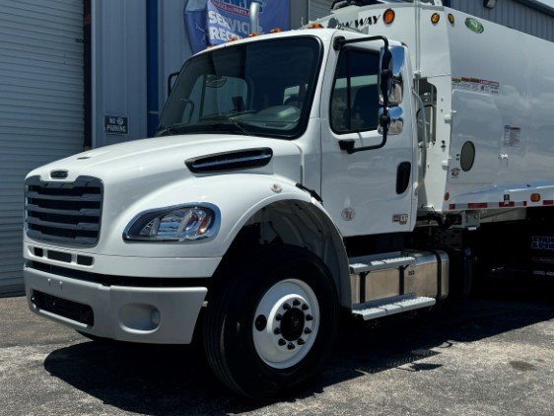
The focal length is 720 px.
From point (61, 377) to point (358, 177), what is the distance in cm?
278

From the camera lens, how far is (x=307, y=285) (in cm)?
513

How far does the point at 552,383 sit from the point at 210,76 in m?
3.77

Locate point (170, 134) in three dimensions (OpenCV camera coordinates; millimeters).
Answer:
(-897, -623, 6151)

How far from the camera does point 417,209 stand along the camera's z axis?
6583 millimetres

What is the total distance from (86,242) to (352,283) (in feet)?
6.78

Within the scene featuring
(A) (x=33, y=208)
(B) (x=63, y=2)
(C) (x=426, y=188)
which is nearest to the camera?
(A) (x=33, y=208)

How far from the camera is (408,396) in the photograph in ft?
16.5

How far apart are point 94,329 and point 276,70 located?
8.03 ft

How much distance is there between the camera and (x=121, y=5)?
34.0 feet

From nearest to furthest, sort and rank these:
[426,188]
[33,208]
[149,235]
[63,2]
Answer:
[149,235] < [33,208] < [426,188] < [63,2]

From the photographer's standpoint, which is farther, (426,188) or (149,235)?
(426,188)

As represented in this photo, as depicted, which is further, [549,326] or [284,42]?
[549,326]

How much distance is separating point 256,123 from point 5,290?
5644mm

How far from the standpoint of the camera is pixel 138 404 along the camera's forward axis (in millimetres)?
4965

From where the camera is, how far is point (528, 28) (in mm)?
18670

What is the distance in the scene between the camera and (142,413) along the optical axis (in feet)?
15.7

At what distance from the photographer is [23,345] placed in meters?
6.79

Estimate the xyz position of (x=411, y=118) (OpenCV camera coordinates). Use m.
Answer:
(1.18, -0.78, 6.18)

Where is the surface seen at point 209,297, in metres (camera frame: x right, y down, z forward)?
(-0.44, 0.58, 4.74)

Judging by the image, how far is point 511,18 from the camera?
59.0 feet

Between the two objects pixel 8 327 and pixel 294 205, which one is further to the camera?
pixel 8 327

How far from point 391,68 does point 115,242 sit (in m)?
2.66
